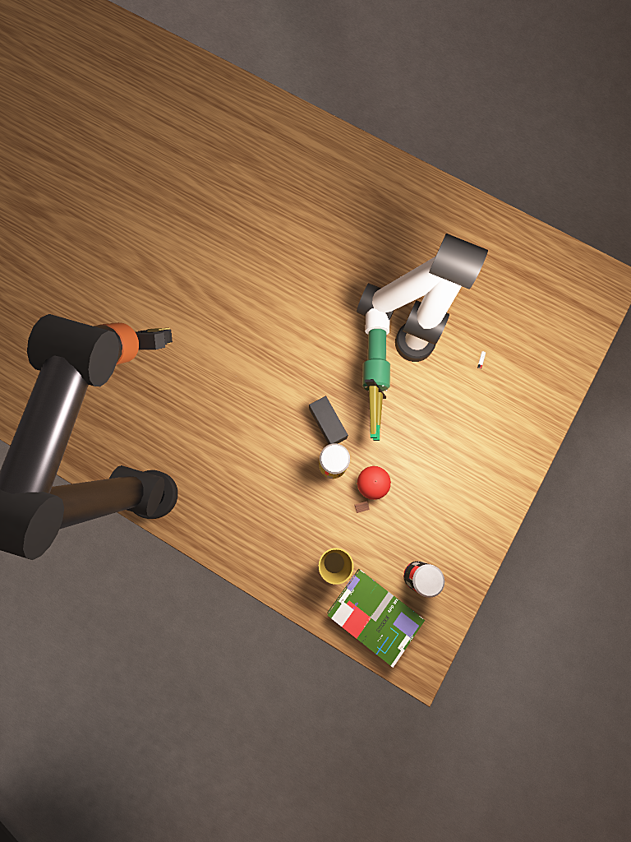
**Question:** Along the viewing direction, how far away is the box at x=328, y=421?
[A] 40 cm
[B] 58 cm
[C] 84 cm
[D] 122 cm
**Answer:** D

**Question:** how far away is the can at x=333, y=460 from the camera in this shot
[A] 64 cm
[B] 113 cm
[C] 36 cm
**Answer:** B

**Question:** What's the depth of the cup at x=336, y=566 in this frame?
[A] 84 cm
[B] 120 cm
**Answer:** B

